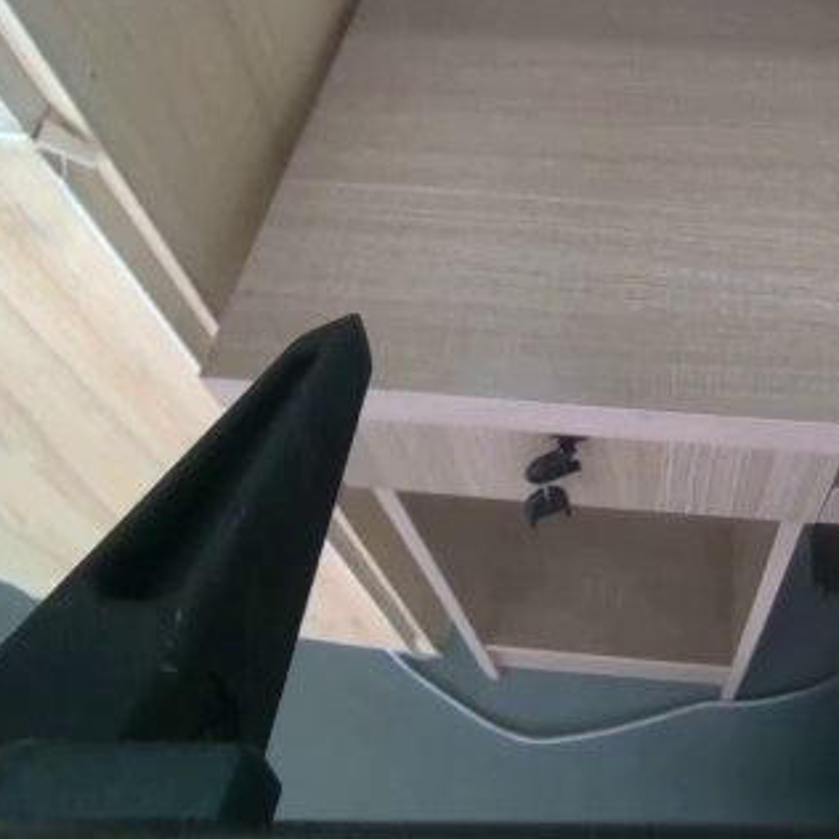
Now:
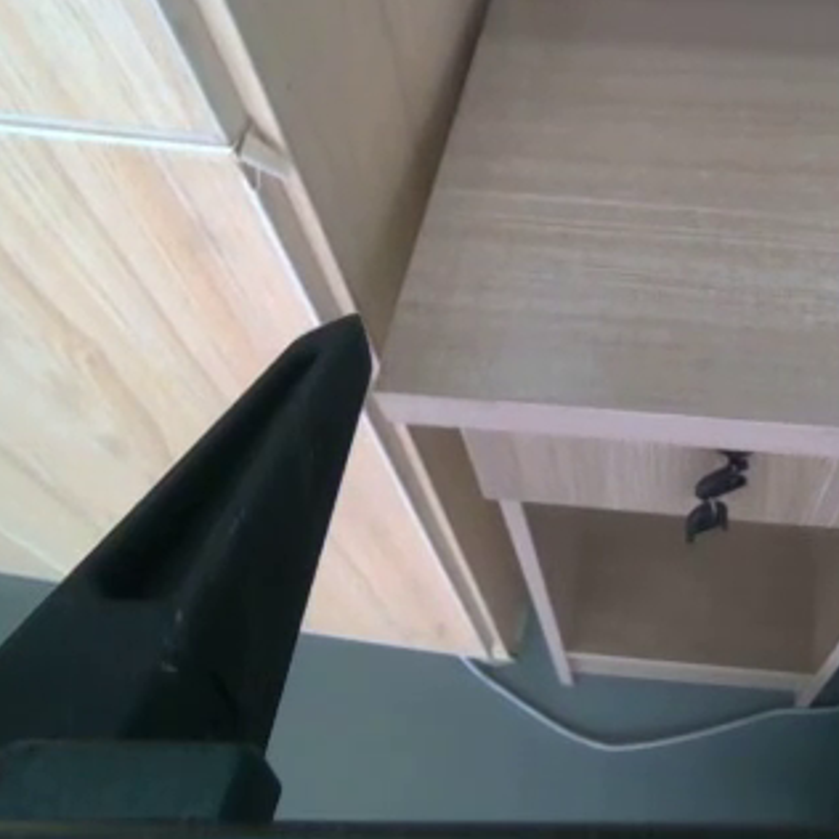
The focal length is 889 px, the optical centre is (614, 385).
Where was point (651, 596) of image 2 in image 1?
[573, 589]
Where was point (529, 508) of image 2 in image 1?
[404, 497]
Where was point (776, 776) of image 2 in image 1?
[700, 769]
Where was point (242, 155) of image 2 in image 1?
[41, 142]
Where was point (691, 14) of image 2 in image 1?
[560, 7]
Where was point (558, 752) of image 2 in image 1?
[483, 746]
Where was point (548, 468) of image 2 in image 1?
[403, 455]
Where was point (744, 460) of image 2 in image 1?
[573, 445]
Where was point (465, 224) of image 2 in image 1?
[310, 213]
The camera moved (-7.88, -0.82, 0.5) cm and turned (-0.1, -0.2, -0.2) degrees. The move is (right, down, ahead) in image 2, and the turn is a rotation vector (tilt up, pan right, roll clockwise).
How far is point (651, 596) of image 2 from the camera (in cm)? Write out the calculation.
Match in image 1: (573, 589)
Lens distortion: small
Corrected for the turn = (573, 589) rotated by (0.1, 0.2, 0.2) degrees = (575, 587)
Disparity in x = 575 - 651 = -76 px
Pixels from centre = 575 - 614 = -39 px
Depth = (focal length * move right - pixels from centre * move ahead) / disparity = (889 * (-7.88) - (-39) * 0.5) / (-76) = (-7005.32 - (-19.5)) / (-76) = -6985.82 / (-76) = 91.9 cm
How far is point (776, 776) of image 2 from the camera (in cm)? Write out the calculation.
Match in image 1: (700, 769)
Lens distortion: small
Corrected for the turn = (700, 769) rotated by (0.1, 0.2, 0.2) degrees = (702, 768)
Disparity in x = 702 - 776 = -74 px
Pixels from centre = 702 - 614 = 88 px
Depth = (focal length * move right - pixels from centre * move ahead) / disparity = (889 * (-7.88) - 88 * 0.5) / (-74) = (-7005.32 - 44) / (-74) = -7049.32 / (-74) = 95.3 cm
